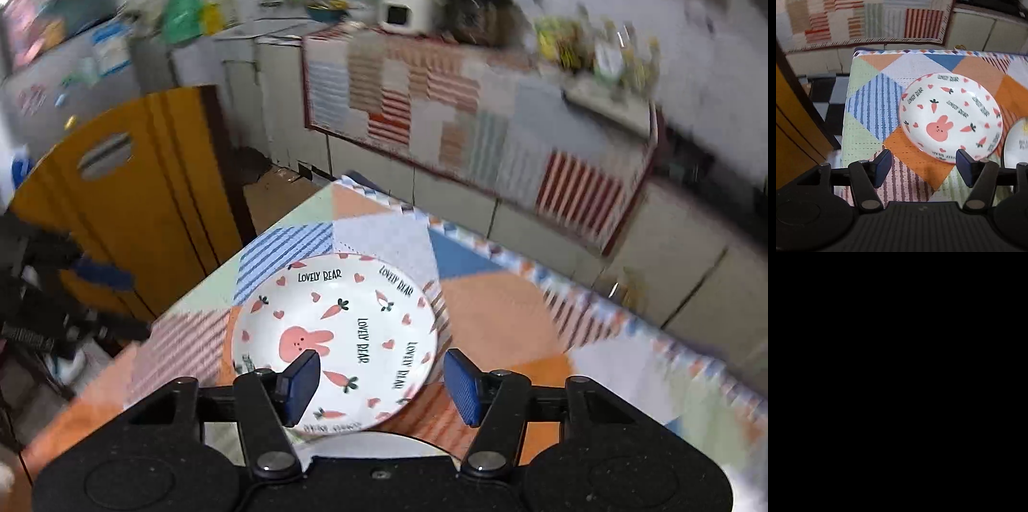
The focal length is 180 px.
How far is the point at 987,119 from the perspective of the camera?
0.327 metres

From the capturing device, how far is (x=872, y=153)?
302mm

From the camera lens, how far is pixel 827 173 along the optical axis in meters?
0.087

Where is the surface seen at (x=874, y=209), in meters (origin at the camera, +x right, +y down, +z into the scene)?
(-0.011, 0.033, 0.064)

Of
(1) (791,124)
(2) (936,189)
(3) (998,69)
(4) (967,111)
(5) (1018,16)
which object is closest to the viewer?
(2) (936,189)

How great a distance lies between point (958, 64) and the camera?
0.427 m

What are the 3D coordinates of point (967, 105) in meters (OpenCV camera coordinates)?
(0.133, -0.040, 0.349)

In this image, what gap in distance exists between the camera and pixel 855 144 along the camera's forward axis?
1.011ft

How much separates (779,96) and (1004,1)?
1487 millimetres

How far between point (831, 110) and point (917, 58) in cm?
99.0

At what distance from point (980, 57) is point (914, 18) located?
2.488 feet

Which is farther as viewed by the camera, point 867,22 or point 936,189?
point 867,22

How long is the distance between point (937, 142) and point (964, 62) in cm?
25.3

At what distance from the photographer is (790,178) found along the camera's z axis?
37.1 centimetres

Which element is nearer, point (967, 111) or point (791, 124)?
point (967, 111)

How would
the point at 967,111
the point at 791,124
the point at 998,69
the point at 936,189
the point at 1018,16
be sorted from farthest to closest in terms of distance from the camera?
the point at 1018,16 → the point at 998,69 → the point at 791,124 → the point at 967,111 → the point at 936,189

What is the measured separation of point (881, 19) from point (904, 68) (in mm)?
807

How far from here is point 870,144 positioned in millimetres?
310

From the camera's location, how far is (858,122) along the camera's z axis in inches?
13.05

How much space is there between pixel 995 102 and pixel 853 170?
1.054 feet

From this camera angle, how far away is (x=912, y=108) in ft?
1.096

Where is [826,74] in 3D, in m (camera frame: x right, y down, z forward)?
(-0.643, -0.415, 1.358)

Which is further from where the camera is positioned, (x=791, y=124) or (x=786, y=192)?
(x=791, y=124)
